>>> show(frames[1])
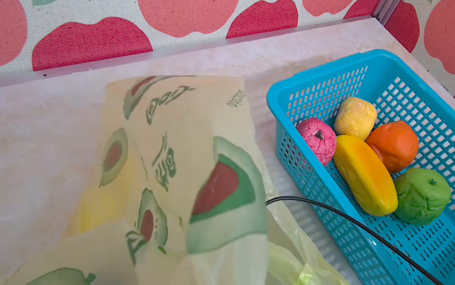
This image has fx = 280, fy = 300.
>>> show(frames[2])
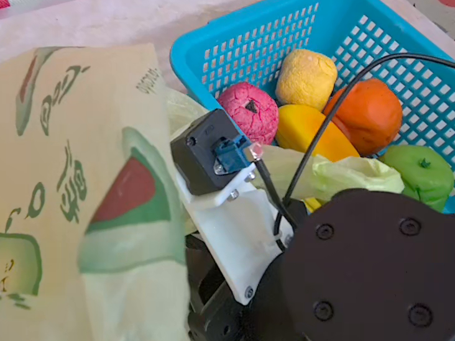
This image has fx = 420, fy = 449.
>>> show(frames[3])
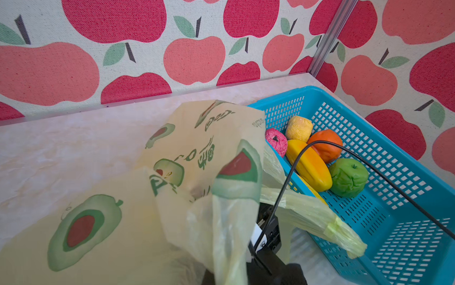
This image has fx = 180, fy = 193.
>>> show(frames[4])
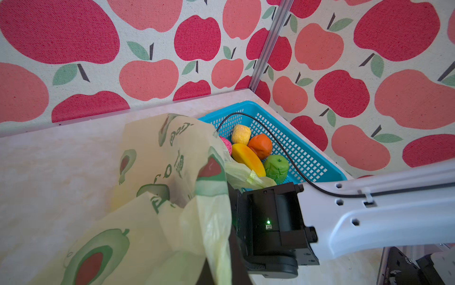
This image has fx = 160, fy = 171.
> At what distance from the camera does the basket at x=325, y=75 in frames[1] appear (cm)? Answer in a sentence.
Its depth is about 39.9 centimetres.
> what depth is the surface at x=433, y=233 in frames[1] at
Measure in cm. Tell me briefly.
Maybe 39.9 centimetres.
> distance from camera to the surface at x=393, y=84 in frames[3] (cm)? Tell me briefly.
Close to 57.6 centimetres.
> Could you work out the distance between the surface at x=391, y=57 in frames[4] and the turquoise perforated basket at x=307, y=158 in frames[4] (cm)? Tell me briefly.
Around 38.7 centimetres.
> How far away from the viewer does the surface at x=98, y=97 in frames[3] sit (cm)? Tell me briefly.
Looks like 45.6 centimetres.
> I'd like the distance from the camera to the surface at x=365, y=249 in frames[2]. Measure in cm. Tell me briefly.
15.7 centimetres or so.
